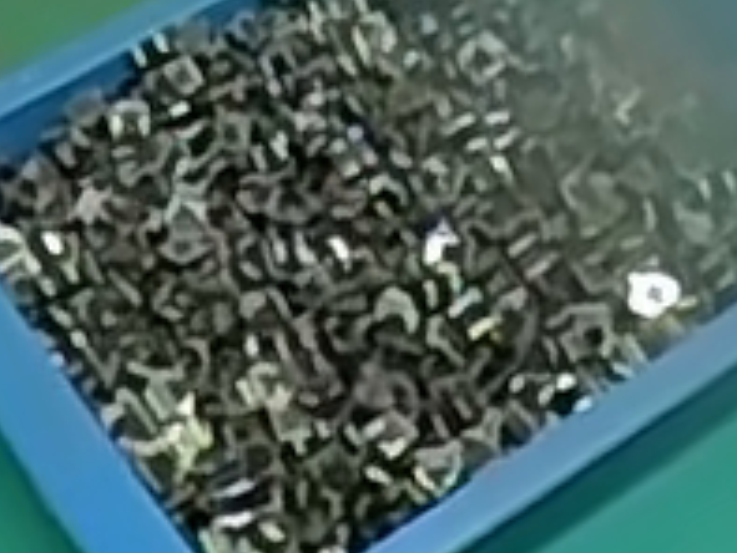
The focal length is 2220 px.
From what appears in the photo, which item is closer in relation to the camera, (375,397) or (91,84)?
(375,397)

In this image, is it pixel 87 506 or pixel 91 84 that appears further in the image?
pixel 91 84

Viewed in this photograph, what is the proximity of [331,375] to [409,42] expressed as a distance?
65mm

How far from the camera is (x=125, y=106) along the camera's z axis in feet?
1.227

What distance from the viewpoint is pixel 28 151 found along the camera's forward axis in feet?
1.224

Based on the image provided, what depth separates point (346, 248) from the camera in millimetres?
349

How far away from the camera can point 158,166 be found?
364 mm

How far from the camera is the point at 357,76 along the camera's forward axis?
36.8 cm

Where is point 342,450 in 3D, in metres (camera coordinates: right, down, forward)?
(-0.004, 0.026, 0.334)

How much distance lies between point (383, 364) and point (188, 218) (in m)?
0.043

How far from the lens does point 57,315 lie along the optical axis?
0.352 metres

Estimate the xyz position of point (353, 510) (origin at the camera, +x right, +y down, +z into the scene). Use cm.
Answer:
(-0.2, 3.5, 33.3)

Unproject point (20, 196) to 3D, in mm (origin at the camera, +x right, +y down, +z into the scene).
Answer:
(-58, -13, 370)

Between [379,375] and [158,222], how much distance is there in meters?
0.047

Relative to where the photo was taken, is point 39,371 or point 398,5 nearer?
point 39,371

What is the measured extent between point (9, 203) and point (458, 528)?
0.097 metres

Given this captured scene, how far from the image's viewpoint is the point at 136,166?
366 millimetres

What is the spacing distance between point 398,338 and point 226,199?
0.129ft

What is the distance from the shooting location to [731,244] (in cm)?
35.4

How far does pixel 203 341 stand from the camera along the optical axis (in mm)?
345

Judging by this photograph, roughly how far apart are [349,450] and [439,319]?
2.5 centimetres
